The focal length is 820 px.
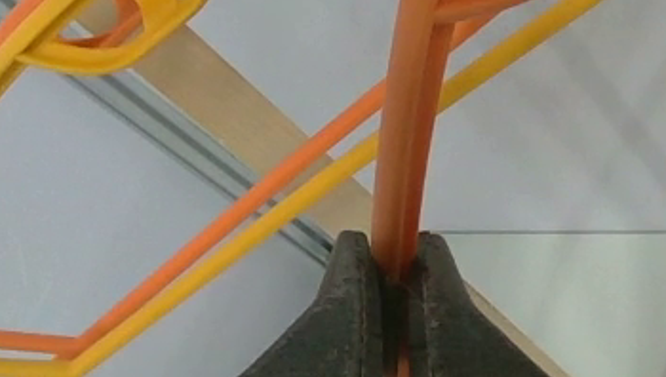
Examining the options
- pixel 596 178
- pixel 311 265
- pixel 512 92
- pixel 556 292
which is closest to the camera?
pixel 512 92

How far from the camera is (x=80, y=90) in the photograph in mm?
764

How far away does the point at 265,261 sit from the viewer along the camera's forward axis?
895 millimetres

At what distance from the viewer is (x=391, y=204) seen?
0.408 feet

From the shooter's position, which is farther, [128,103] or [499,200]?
[128,103]

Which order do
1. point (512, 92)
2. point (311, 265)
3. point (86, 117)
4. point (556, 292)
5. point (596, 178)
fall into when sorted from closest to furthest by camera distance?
point (512, 92) < point (596, 178) < point (556, 292) < point (86, 117) < point (311, 265)

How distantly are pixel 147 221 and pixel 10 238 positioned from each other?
127 millimetres

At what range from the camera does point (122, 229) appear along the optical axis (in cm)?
79.0

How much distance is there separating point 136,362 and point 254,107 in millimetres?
542

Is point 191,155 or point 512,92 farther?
point 191,155

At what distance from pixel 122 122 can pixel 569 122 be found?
434 mm

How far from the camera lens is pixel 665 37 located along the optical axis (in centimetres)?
43.9

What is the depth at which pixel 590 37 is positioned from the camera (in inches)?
18.30

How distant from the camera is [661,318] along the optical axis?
0.579 metres

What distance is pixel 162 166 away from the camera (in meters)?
0.819

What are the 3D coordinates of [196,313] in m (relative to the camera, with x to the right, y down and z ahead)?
(-0.134, 0.123, 0.841)

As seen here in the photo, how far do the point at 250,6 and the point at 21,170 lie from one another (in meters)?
0.275

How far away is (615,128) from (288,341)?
1.567 feet

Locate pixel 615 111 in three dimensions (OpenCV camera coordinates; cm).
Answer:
(18.2, -5.0, 51.4)

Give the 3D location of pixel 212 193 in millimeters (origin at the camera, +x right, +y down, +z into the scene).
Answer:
(-122, 4, 855)

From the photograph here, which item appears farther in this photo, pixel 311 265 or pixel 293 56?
pixel 311 265

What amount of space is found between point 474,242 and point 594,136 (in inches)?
8.92

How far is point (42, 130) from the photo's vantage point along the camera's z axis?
0.743m
